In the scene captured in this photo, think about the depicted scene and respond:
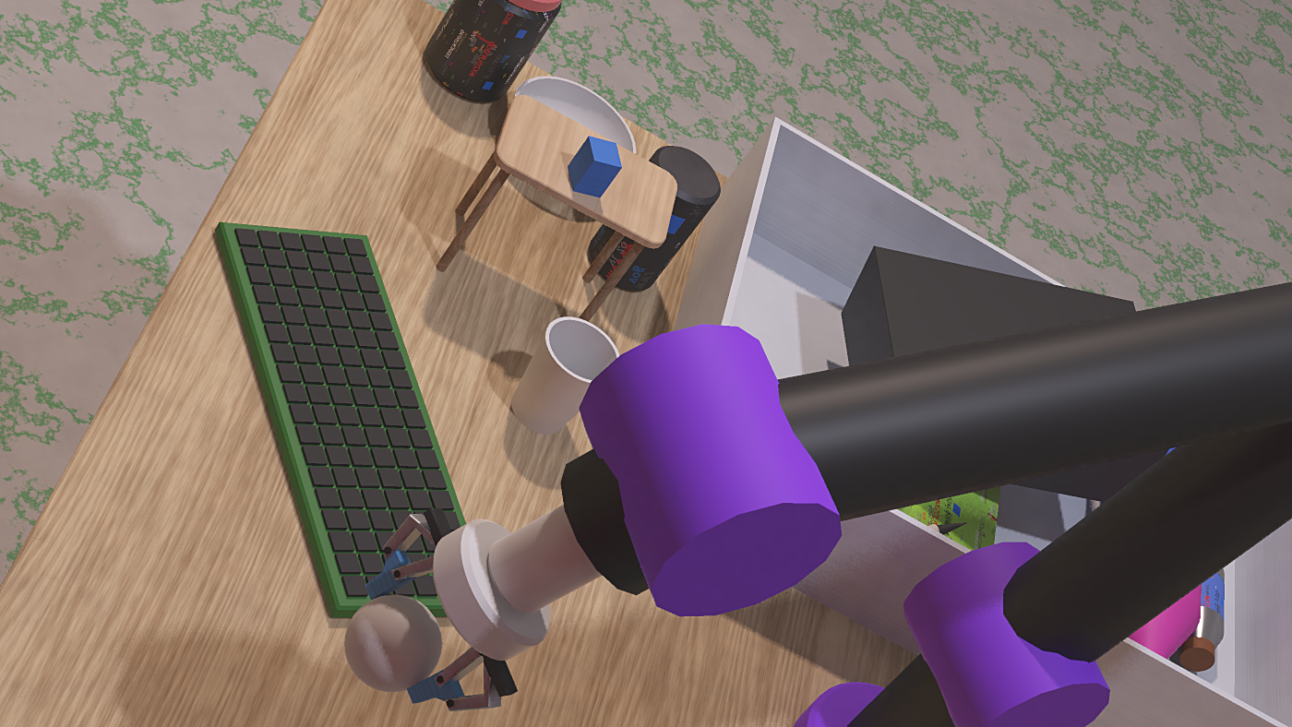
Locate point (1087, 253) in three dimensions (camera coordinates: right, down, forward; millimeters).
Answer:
(729, -182, 4060)

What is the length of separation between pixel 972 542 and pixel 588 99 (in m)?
0.53

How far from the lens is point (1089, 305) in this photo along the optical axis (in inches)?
84.99

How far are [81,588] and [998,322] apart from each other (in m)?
0.84

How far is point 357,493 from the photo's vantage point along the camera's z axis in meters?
1.79

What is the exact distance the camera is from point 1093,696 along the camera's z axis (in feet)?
5.68

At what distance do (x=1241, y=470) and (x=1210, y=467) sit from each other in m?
0.02

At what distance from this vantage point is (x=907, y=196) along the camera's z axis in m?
2.21

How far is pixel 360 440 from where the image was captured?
182.8 centimetres

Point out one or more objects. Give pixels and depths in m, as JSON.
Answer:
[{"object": "cup", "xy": [561, 374], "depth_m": 1.898}, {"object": "ball", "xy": [393, 643], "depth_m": 1.408}]

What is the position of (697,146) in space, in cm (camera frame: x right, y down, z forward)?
(7.7, -32.7, 370.3)

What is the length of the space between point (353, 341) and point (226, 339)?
100mm

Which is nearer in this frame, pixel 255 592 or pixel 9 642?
pixel 9 642

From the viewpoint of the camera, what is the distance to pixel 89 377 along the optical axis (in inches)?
111.00

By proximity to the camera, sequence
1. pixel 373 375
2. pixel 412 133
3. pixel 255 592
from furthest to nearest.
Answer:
pixel 412 133 > pixel 373 375 > pixel 255 592

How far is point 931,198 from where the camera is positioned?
3931mm

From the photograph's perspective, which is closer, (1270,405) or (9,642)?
(1270,405)

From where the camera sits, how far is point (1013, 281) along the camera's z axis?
215.0 centimetres
